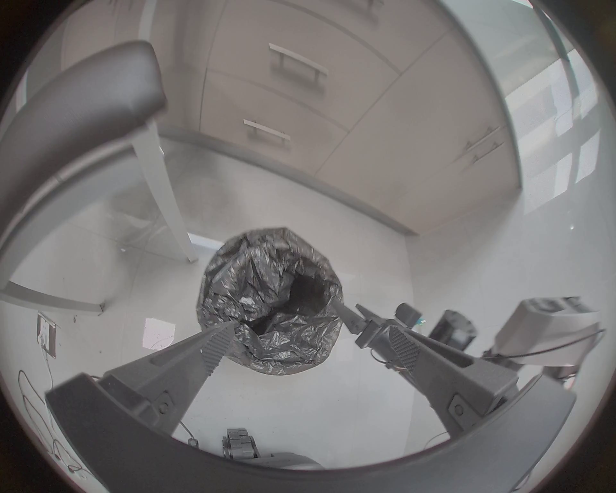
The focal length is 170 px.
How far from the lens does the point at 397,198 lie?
68.1 cm

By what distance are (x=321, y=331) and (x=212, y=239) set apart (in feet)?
1.357

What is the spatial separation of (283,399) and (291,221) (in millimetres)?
624

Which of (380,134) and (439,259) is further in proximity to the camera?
(439,259)

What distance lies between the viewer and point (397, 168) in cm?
53.6

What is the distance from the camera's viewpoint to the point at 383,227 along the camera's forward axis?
38.01 inches

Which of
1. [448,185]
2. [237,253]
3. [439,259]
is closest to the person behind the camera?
[237,253]

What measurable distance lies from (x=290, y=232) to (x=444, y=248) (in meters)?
0.942

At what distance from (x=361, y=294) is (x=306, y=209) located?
1.455 ft

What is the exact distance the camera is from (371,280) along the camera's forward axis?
2.480 feet

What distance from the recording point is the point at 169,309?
0.348m

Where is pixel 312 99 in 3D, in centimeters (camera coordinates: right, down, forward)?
(1.1, -40.6, 35.5)

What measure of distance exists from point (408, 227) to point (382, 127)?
2.119ft

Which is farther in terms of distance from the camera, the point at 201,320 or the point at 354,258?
the point at 354,258

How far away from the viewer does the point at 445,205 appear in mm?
663

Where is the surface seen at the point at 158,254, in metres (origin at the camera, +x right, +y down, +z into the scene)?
(-0.427, 0.016, 0.373)

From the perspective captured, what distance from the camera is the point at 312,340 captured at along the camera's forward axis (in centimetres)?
27.2

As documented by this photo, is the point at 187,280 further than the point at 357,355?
No

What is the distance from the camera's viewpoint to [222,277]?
0.763 feet

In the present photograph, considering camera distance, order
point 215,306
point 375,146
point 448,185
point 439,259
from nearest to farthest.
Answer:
point 215,306, point 375,146, point 448,185, point 439,259

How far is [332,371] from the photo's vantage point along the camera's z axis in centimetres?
51.3

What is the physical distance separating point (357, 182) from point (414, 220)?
1.458 ft

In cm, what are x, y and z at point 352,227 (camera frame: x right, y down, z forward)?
(22.5, -10.6, 81.5)
